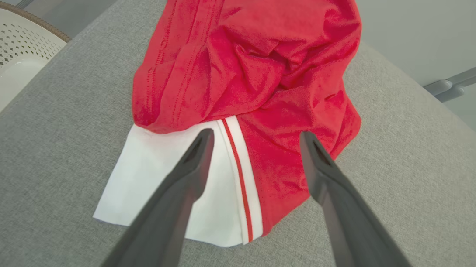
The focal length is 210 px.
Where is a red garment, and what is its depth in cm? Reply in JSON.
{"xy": [256, 40], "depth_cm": 16.7}
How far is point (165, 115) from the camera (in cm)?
16.3
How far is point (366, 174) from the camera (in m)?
0.222
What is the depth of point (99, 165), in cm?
16.1
